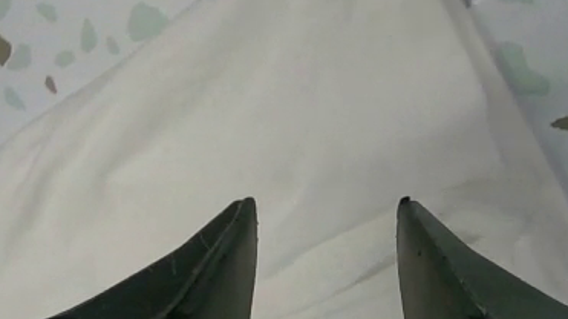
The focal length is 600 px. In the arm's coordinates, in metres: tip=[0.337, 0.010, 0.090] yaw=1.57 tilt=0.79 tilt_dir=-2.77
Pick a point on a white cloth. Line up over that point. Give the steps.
White cloth: at (316, 91)
Going straight down, the gripper lands at: (402, 159)
Error right in the picture ~ -0.034 m
Error up in the picture ~ 0.025 m
Picture right, in the arm's axes = (cos(yaw), sin(yaw)) = (cos(1.57), sin(1.57)) = (0.001, 1.000)
Picture up, in the arm's axes = (-sin(yaw), cos(yaw)) = (-1.000, 0.001)
Move = error right * picture right + error up * picture up = -0.034 * (0.001, 1.000) + 0.025 * (-1.000, 0.001) = (-0.025, -0.034) m
Goal = tip + move = (0.337, 0.010) + (-0.025, -0.034) = (0.312, -0.024) m
Distance to move = sqrt((-0.025)**2 + (-0.034)**2) = 0.042 m
Lined up before moving (within 0.02 m)? 0.042 >= 0.02, so no
